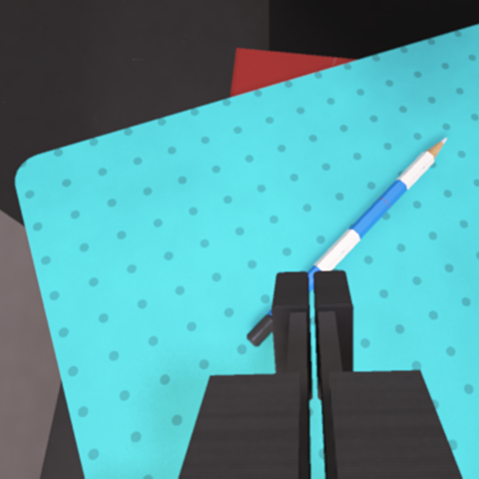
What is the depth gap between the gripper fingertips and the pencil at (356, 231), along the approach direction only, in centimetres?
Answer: 9.9 centimetres
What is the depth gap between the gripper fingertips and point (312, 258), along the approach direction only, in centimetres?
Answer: 9.5 centimetres
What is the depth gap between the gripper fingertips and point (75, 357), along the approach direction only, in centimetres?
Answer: 6.2 centimetres
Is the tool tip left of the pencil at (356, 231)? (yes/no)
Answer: Yes
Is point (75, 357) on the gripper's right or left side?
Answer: Left
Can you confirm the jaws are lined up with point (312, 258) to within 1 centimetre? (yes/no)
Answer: No
